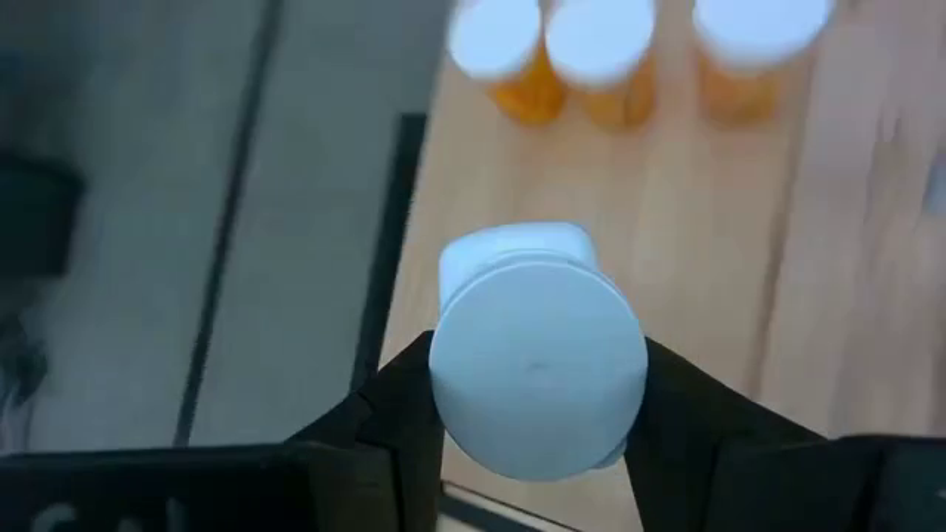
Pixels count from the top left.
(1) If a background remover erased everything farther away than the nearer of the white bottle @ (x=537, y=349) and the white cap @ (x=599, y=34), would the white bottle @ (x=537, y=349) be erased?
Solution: no
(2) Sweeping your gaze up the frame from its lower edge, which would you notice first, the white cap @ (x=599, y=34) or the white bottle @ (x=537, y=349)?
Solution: the white bottle
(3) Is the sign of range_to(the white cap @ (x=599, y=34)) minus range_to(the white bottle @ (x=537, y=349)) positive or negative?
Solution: positive
